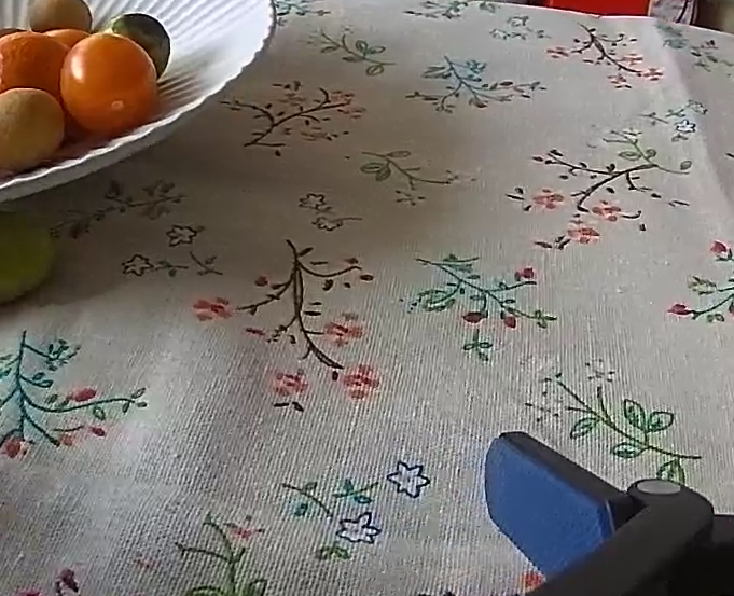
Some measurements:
### What depth would a depth sensor at the camera report for the spot at (x=714, y=310)? Use centimetres. Roughly is fine.
Roughly 22 cm

### I want the one farther from the camera, the spot at (x=634, y=286) or the spot at (x=379, y=162).
The spot at (x=379, y=162)

### From the camera, how far is the spot at (x=688, y=375)? Use centimetres. Roughly is fine.
Roughly 20 cm

